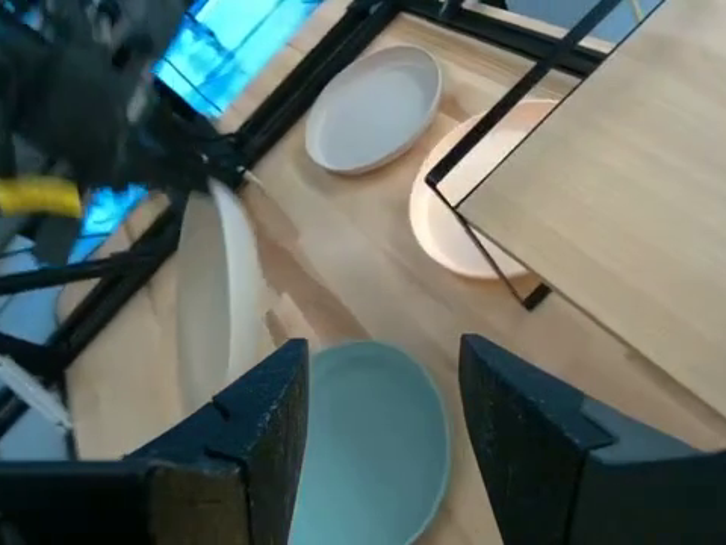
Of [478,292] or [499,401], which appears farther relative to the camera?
[478,292]

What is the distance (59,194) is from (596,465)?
12.10 inches

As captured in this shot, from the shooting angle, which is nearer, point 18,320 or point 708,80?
point 708,80

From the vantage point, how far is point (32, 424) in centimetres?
70.7

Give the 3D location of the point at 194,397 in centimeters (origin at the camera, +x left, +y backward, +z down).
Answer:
(13.5, -38.5, 10.0)

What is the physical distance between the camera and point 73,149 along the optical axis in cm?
27.0

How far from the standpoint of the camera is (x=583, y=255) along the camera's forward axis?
0.845ft

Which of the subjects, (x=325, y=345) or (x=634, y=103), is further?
(x=325, y=345)

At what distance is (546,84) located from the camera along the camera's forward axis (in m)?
0.50

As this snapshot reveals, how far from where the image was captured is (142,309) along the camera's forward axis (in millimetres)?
687

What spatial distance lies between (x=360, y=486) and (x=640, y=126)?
0.33m

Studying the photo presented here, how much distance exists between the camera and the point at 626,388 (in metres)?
0.35

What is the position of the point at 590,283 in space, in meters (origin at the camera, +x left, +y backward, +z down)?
(-0.113, -0.249, 0.006)

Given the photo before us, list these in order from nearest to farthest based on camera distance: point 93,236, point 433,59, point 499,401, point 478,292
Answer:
point 499,401
point 478,292
point 433,59
point 93,236

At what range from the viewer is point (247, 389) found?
7.7cm

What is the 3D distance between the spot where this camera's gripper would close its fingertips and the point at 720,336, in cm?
17.8

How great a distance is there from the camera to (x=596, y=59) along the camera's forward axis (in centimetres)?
46.7

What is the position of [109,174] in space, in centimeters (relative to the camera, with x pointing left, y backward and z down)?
(15.2, -28.5, -5.8)

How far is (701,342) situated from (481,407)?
174 millimetres

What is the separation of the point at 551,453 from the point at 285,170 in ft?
2.06

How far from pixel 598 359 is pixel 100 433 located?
1.932 feet

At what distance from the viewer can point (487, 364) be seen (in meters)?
0.09

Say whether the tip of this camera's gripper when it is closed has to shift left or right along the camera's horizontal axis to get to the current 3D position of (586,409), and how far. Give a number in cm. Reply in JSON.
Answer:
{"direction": "right", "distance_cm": 2.7}

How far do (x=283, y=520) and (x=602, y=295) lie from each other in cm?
21.2

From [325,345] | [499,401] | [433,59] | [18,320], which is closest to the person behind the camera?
[499,401]

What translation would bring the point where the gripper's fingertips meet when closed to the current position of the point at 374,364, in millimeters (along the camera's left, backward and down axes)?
(-5, -347, 66)

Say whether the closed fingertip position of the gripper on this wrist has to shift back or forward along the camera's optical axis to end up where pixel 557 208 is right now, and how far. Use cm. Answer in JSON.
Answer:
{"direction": "forward", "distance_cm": 16.7}
